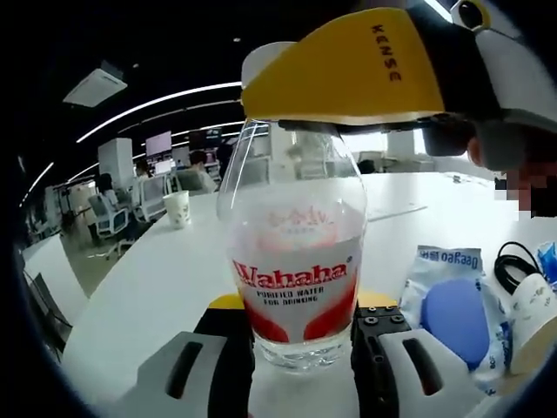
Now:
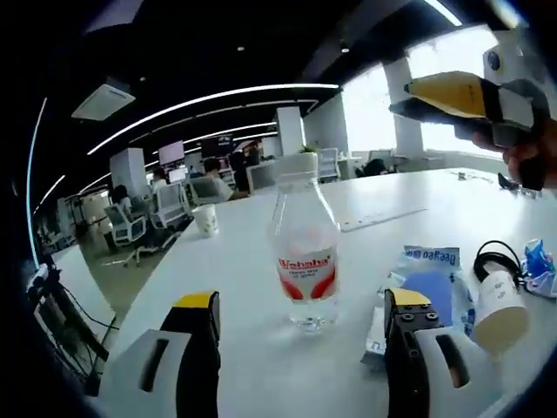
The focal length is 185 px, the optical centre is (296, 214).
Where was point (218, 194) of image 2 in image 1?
[202, 187]
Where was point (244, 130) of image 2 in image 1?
[234, 125]
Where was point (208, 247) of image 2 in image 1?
[178, 241]
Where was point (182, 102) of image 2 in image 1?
[173, 93]
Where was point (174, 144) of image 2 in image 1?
[162, 136]
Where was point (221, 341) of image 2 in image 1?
hidden
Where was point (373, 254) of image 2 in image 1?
[378, 256]
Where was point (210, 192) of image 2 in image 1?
[194, 185]
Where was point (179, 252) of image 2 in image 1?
[146, 245]
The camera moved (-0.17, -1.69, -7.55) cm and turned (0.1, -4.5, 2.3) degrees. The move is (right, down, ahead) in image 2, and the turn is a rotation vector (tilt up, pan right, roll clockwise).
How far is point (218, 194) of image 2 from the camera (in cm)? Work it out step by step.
In image 1: (202, 187)
Lens distortion: too large to triangulate
Estimated depth ≈ 208.8 cm
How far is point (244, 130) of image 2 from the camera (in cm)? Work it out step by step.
In image 1: (234, 125)
Lens distortion: too large to triangulate
Estimated depth ≈ 495.2 cm
